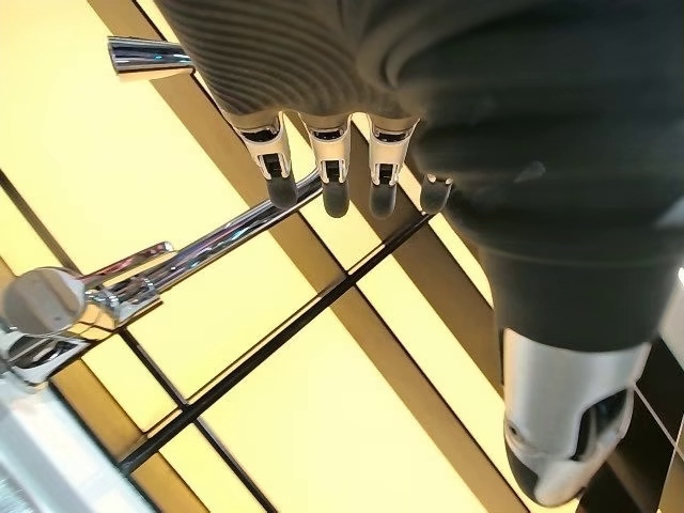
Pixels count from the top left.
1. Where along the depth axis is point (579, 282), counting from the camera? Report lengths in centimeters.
7 cm
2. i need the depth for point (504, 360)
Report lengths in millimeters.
107 mm
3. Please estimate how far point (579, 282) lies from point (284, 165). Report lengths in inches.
5 in
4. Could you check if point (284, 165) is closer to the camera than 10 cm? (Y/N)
N
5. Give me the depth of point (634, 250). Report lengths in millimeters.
64 mm
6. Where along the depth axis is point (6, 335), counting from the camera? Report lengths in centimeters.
27 cm
